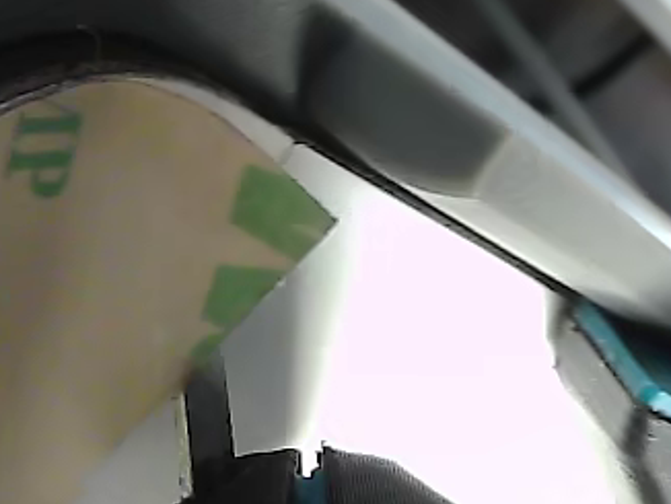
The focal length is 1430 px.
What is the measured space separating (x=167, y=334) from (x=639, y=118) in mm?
221

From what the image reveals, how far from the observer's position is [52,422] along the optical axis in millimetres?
116

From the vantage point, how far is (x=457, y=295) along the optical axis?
140 mm

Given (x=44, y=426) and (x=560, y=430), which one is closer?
(x=44, y=426)

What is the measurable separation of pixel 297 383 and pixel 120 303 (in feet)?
0.08

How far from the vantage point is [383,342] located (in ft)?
0.45

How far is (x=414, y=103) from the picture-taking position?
0.379 ft

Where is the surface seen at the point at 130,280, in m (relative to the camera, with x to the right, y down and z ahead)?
(-0.016, 0.002, 0.113)

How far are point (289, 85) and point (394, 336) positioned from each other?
3.1cm

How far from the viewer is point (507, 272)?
14.3 centimetres

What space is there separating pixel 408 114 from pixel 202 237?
19 millimetres

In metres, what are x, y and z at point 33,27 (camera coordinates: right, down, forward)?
(-0.023, -0.017, 0.103)

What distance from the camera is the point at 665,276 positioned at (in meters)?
0.13

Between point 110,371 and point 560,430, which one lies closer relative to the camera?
point 110,371

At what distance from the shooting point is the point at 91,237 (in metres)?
0.11

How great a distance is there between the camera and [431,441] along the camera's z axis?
15.1 cm

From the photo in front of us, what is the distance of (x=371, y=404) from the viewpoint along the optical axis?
5.57 inches

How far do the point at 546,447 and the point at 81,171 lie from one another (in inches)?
3.18

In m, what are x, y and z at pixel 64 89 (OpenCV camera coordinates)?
(-0.019, -0.011, 0.098)

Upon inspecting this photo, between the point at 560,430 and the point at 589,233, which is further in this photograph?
the point at 560,430
